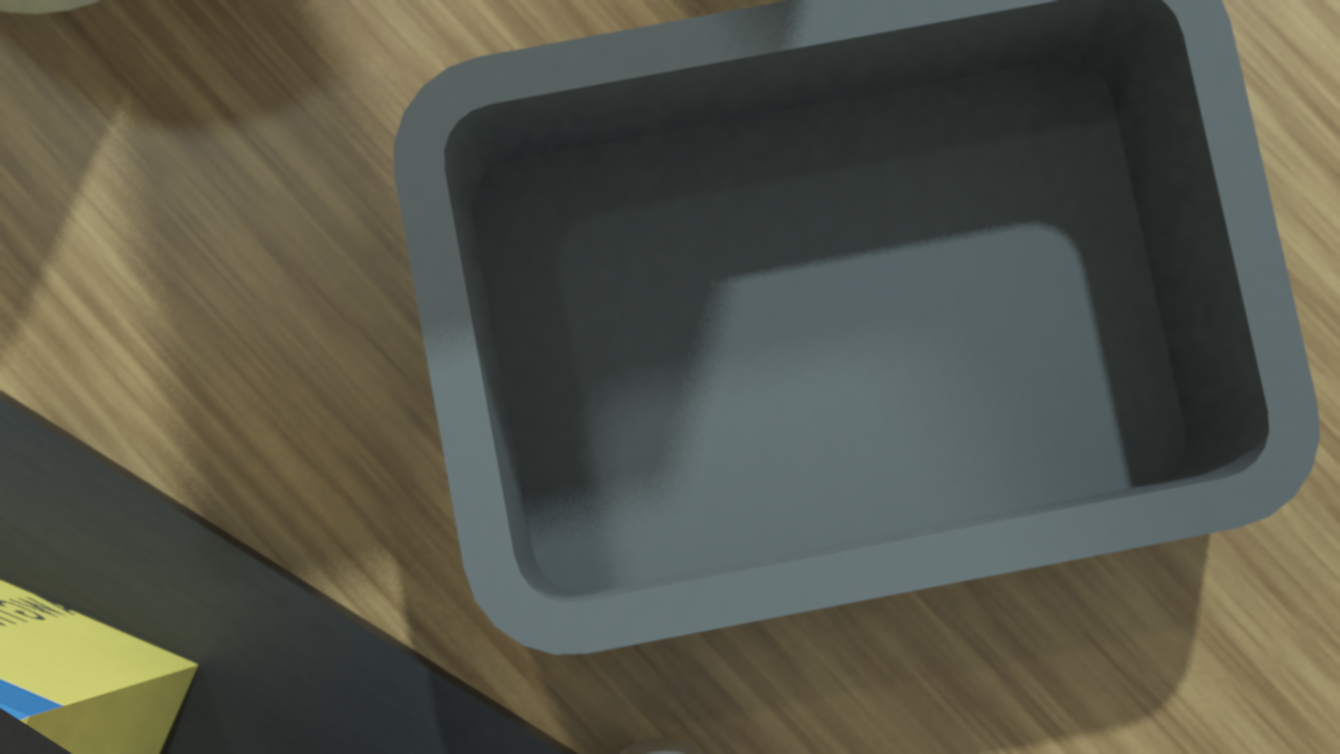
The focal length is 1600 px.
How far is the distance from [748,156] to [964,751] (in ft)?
0.332

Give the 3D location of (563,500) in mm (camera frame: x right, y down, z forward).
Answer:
(-17, 20, 254)

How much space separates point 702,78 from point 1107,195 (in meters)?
0.073

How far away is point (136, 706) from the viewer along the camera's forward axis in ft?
0.721

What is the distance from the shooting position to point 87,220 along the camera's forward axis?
0.260 meters

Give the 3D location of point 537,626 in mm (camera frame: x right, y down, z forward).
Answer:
(-18, 34, 217)

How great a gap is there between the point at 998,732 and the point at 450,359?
0.107m

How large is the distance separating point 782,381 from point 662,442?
21 millimetres

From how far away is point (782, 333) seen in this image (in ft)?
0.842

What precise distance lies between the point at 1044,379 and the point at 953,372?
0.015 m

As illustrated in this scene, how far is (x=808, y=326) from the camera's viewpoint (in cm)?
25.7

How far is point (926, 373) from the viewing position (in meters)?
0.256

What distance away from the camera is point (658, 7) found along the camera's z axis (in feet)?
0.868

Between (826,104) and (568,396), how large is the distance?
63 mm

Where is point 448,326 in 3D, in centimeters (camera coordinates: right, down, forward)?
(-3.1, -0.7, 22.1)

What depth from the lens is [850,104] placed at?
26.0 cm

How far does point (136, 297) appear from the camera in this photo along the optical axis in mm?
259

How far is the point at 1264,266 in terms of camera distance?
0.732 feet
